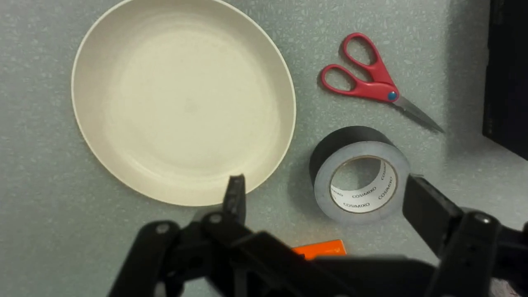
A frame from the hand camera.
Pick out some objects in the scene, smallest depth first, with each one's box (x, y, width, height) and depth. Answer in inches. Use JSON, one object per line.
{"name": "black box", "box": [483, 0, 45, 160], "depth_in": 13.5}
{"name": "red scissors", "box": [321, 33, 123, 100], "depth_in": 14.1}
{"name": "beige plate", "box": [72, 0, 224, 206], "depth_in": 14.6}
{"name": "roll of black tape", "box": [309, 126, 101, 98], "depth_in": 15.0}
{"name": "orange object", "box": [292, 240, 54, 20], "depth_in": 17.8}

